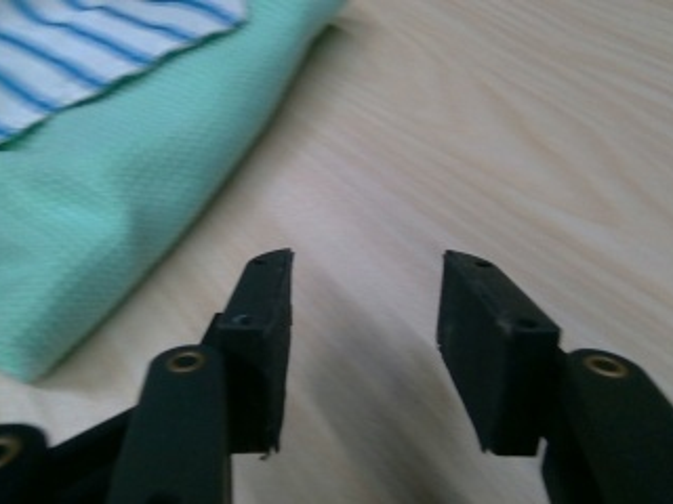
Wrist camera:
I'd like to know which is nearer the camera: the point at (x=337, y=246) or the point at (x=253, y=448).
the point at (x=253, y=448)

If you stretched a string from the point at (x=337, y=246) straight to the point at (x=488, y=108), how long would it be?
roughly 7.7 centimetres

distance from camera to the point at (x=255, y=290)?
roughly 7.8 centimetres

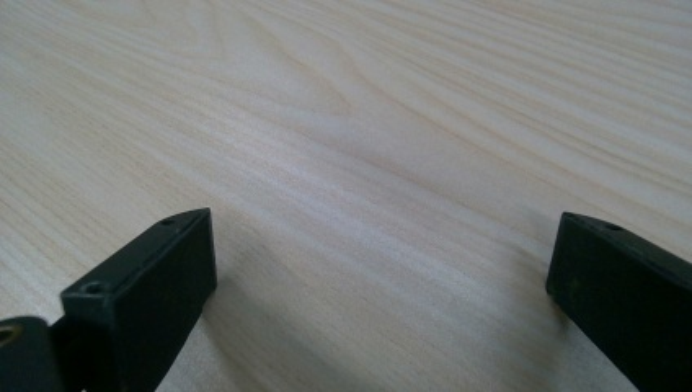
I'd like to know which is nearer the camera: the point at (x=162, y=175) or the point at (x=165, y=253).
the point at (x=165, y=253)

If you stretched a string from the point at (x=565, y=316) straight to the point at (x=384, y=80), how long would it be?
roughly 9.5 centimetres

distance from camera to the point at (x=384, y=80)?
roughly 13.3 centimetres

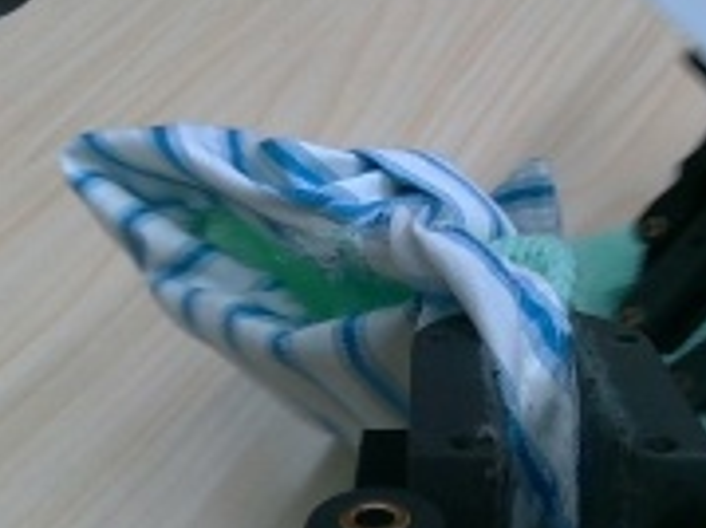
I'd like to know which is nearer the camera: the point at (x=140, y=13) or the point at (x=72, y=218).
the point at (x=72, y=218)

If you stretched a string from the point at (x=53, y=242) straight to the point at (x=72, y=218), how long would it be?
roughly 1.1 centimetres

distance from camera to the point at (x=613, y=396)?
roughly 8.2 centimetres

